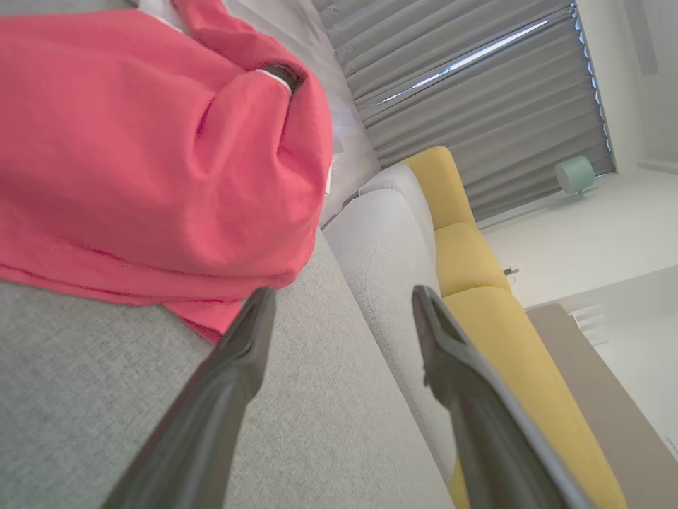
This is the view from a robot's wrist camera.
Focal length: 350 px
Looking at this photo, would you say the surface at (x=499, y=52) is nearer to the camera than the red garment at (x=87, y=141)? Nope
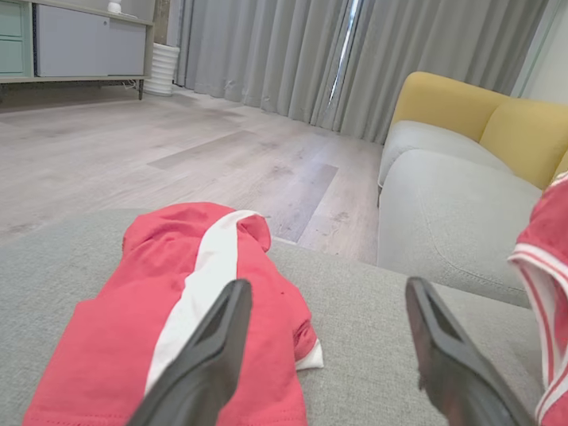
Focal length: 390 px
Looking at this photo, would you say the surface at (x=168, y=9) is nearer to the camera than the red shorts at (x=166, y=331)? Nope
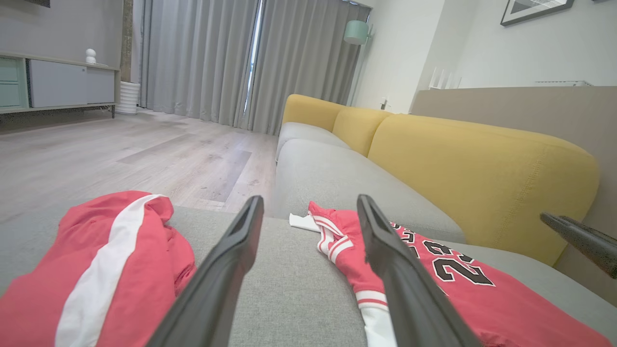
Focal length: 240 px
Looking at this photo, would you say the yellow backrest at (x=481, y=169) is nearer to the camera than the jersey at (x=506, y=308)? Nope
